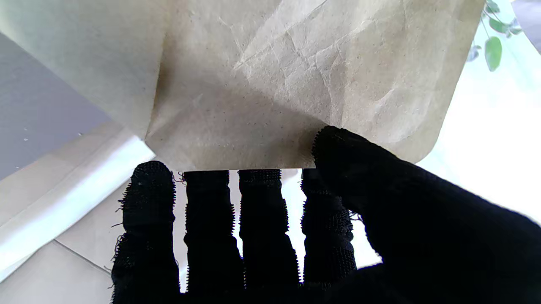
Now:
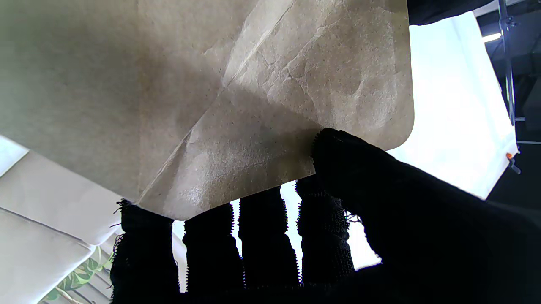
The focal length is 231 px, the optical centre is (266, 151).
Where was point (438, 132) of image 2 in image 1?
[521, 188]
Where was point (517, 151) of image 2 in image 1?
out of view
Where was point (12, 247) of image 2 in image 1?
[76, 293]
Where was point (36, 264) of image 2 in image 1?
out of view
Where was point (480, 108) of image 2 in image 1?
out of view
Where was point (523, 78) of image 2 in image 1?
out of view
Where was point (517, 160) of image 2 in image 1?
out of view
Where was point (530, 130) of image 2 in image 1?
out of view
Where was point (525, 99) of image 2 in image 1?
out of view
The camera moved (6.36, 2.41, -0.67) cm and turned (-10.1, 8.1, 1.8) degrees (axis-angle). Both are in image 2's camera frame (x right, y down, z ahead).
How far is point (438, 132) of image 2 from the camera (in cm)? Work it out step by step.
Same point in image 1: (521, 188)
Lens distortion: too large to triangulate
Estimated depth ≈ 76.4 cm
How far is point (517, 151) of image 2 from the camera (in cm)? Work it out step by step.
Same point in image 1: out of view, so can't triangulate
Estimated depth ≈ 102.9 cm
